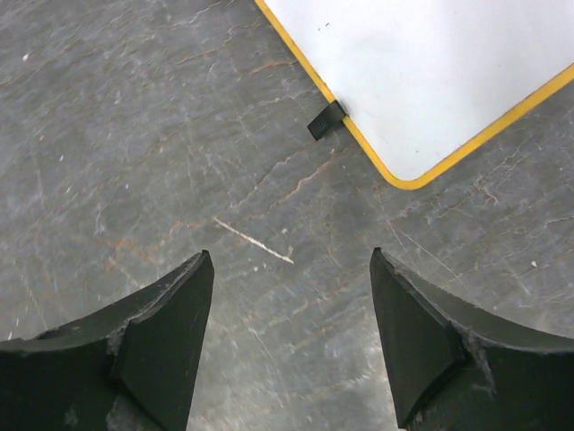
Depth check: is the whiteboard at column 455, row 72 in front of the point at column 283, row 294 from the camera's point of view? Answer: Yes
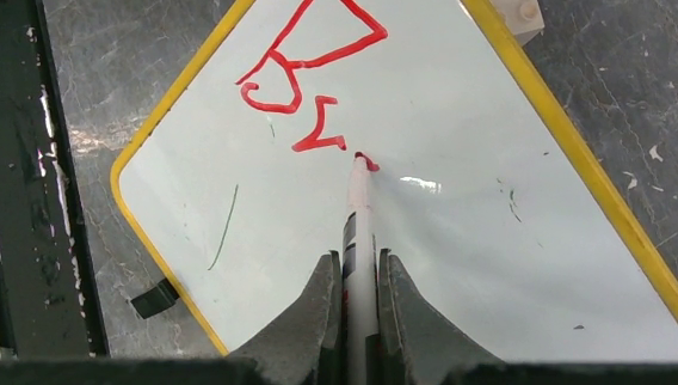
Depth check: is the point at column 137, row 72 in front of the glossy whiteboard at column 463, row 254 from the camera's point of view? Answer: No
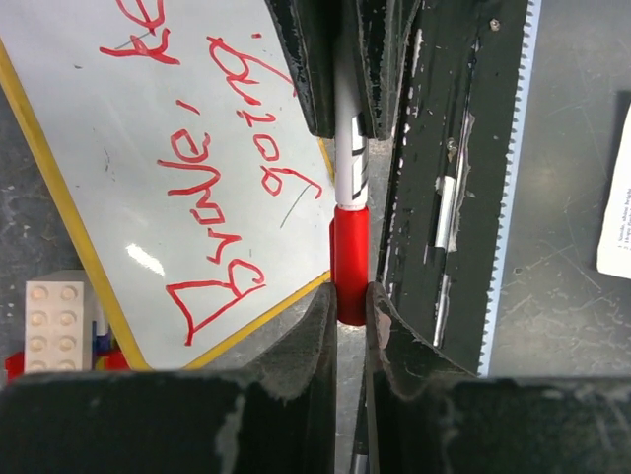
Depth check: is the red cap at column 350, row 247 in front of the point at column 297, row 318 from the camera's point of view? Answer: Yes
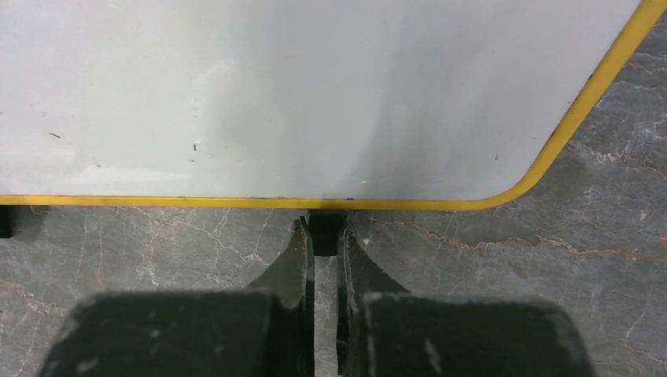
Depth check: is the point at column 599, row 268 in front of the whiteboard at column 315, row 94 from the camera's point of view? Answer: No
